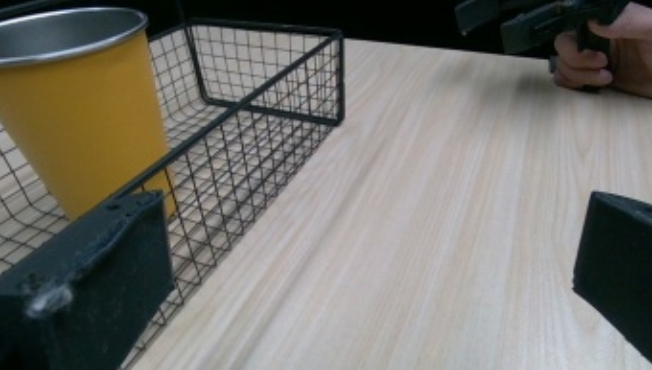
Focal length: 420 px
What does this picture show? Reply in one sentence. A yellow metal cup sits in a black wire basket on a light wooden table, seen between the dark fingers of a gripper.
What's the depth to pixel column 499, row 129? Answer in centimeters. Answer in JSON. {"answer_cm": 33.2}
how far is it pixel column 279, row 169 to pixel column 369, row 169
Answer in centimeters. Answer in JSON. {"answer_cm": 6.5}
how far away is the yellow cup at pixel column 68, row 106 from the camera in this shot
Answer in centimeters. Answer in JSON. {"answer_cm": 18.2}
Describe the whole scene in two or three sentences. A light wood-grain tabletop fills most of the view, with a black wire mesh basket on the left holding a yellow cup with a silver rim. The dark tips of a gripper appear at the lower left and right edges. At the top right, a person's hand holds a black device against a dark background.
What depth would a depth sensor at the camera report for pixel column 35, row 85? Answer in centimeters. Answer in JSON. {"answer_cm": 17.1}
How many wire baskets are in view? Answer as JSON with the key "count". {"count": 1}
